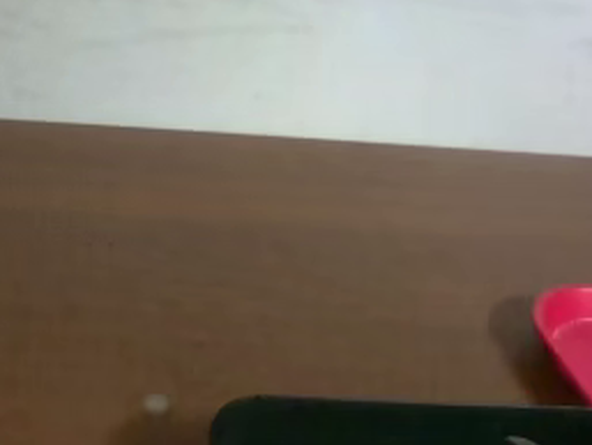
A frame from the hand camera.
- From the camera's point of view, which is nearer: the spot at pixel (254, 406) or the spot at pixel (268, 185)?
a) the spot at pixel (268, 185)
b) the spot at pixel (254, 406)
- b
- The spot at pixel (565, 47) and the spot at pixel (558, 312): which one is nearer to the camera?
a) the spot at pixel (558, 312)
b) the spot at pixel (565, 47)
- a
- The spot at pixel (254, 406) is how far from the spot at pixel (385, 109)?
a) 134.0 centimetres
b) 90.6 centimetres
c) 41.4 centimetres
d) 61.2 centimetres
- c
- Straight-line distance, the spot at pixel (268, 185) to the spot at pixel (213, 210)?
a) 26.6 centimetres
b) 3.3 centimetres
c) 13.3 centimetres
d) 6.6 centimetres
- d
- What's the z-distance of the spot at pixel (213, 210) from the camera?
a) 80.0 centimetres
b) 189.3 centimetres
c) 52.0 centimetres
d) 123.1 centimetres
- c
- How much farther from the viewer is the spot at pixel (385, 109) than the spot at pixel (358, 317)?
a) 67.0 centimetres
b) 12.8 centimetres
c) 38.6 centimetres
d) 22.3 centimetres
- d
